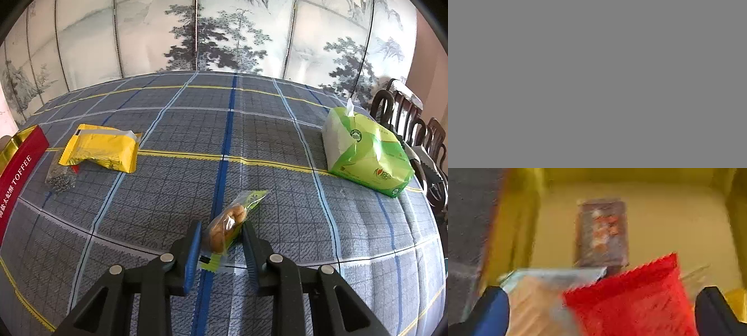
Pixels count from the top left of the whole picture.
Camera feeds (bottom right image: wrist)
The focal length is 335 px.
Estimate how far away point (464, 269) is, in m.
0.219
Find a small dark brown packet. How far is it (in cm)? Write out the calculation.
Location: (602, 230)
Edge pixels: (576, 235), (627, 235)
Size in pixels = 627 − 576 = 51 px
Physical size ≈ 3.2 cm
Depth = focal length × physical size ÷ size in pixels = 335 × 3.2 ÷ 51 = 21.0 cm
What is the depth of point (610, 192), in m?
0.255
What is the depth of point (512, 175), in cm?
20.9
